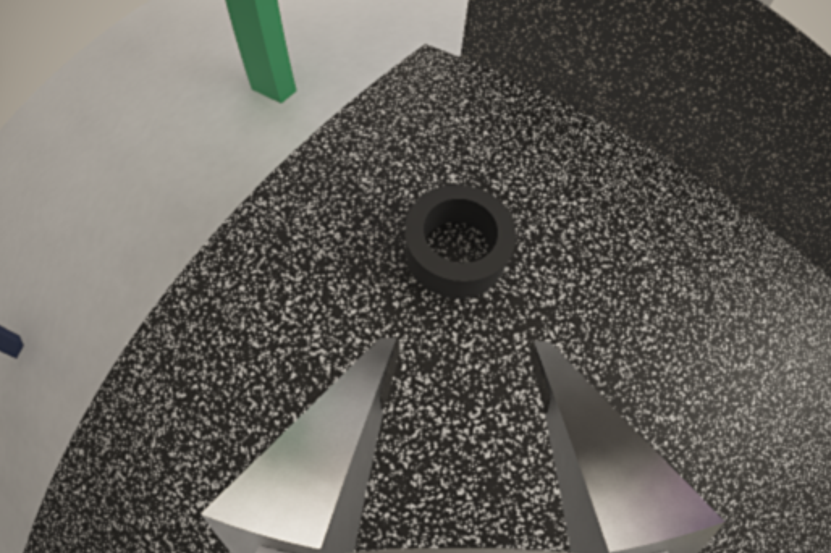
Prompt: Work out how far left or right the point at [447, 112] is from the claw.
Response: left 3 cm

Prompt: Work out how far left or right the point at [230, 372] is from the claw.
Response: left 24 cm

Prompt: Work out how far left or right the point at [484, 199] is from the claw.
Response: right 2 cm

Prompt: What's the distance from the claw tips to the roll of tape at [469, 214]?
Response: 27 cm

Prompt: What vertical offset, in the gripper frame, lies between the point at [447, 112] and the gripper's approach axis?
Response: up 12 cm

Prompt: Going 25 cm along the direction the fingers point: short of the point at [230, 372] still?
Response: no

